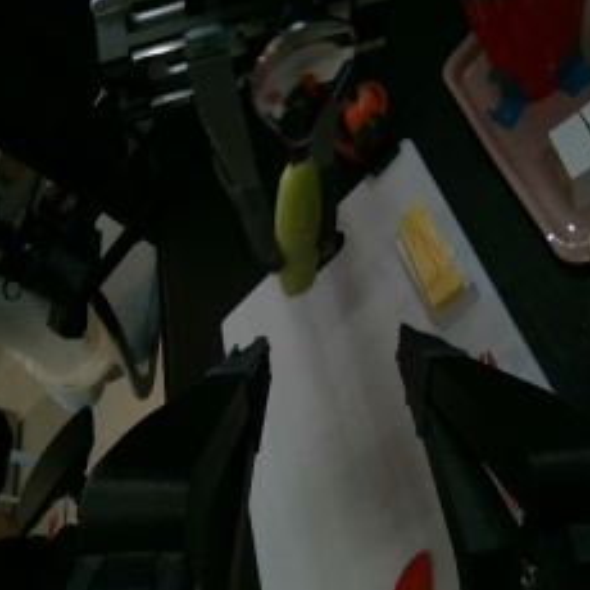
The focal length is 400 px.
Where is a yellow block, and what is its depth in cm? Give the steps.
Position in the image: (429, 257)
Edge pixels: (410, 264), (447, 247)
Size in pixels = √((447 - 410)² + (264 - 247)²) = 41 px
Actual size ≈ 3.0 cm
Distance = focal length × actual size / size in pixels = 400 × 3.0 / 41 = 29.3 cm
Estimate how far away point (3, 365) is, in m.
3.082
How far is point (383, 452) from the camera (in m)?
0.328
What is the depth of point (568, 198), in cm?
29.8
